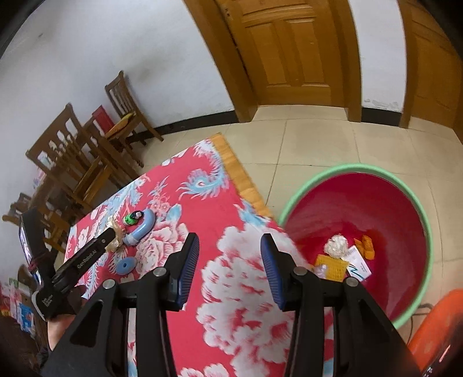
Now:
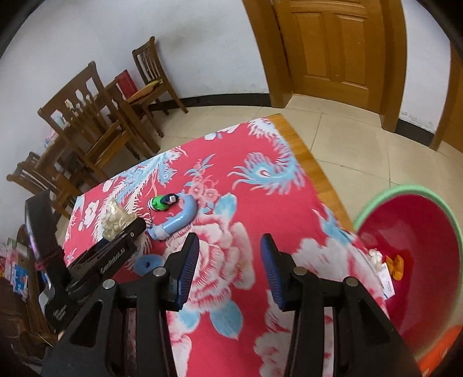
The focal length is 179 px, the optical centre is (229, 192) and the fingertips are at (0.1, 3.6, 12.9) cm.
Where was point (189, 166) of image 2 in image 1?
[151, 188]
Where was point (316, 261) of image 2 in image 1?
[237, 243]
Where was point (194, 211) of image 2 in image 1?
[153, 221]
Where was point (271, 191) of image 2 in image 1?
[205, 196]
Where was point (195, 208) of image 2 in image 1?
[154, 219]
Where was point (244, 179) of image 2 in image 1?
[187, 192]
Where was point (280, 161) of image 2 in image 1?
[213, 173]
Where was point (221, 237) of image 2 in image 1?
[171, 236]
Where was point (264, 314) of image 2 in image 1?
[201, 288]
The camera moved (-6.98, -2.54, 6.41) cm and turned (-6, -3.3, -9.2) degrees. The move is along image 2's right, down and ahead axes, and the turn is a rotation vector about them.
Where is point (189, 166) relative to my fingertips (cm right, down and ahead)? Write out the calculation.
In image 1: (151, 188)
Lens distortion: too large to triangulate
Depth ≈ 28.3 cm
Right of the camera ≈ -6.7 cm
Down from the camera ≈ -4.3 cm
Offset = (right, down, depth) - fingertips = (-6.7, -4.3, 28.3) - (0.1, 3.6, 12.9) = (-6.8, -7.9, 15.4) cm
Would closing now pinch that exact spot? no
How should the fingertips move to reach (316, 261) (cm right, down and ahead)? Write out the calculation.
In image 1: (237, 243)
Lens distortion: too large to triangulate
Depth ≈ 14.6 cm
Right of the camera ≈ 8.3 cm
Down from the camera ≈ 6.6 cm
Offset = (right, down, depth) - fingertips = (8.3, 6.6, 14.6) - (0.1, 3.6, 12.9) = (8.2, 3.0, 1.7) cm
Would closing now pinch that exact spot? no
